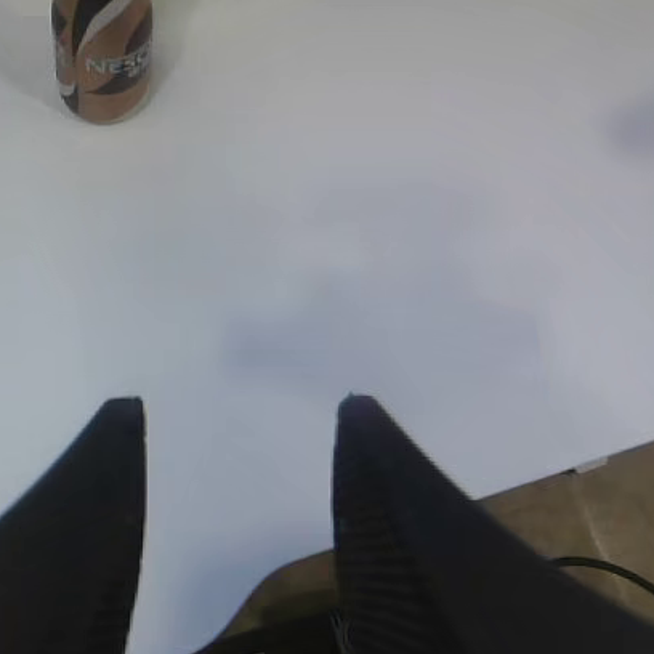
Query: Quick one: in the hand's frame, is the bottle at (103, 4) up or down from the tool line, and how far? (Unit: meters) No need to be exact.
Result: up: 0.04 m
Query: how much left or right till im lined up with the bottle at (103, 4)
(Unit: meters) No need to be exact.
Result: left: 0.07 m
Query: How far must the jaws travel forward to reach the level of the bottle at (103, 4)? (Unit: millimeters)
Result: approximately 338 mm
